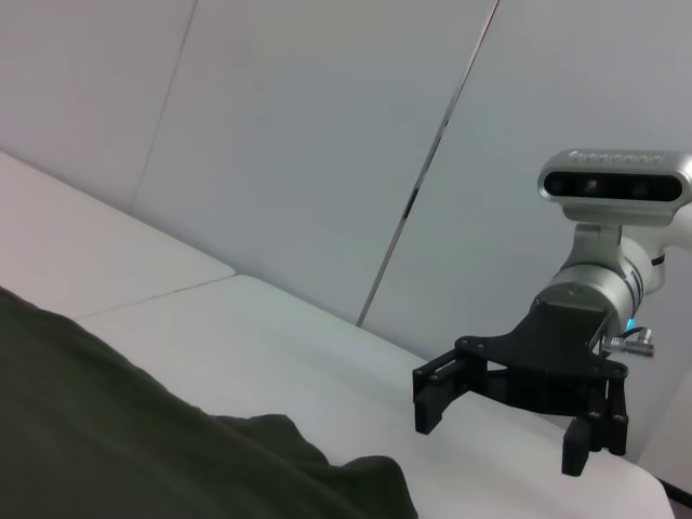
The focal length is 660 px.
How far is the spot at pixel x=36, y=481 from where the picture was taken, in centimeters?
37.5 centimeters
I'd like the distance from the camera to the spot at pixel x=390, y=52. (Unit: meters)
0.803 meters
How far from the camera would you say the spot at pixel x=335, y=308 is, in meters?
0.860 meters
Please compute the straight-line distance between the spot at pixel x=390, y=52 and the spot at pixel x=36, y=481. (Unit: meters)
0.618 meters
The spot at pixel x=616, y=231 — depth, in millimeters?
476 millimeters
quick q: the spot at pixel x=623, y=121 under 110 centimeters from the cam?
yes
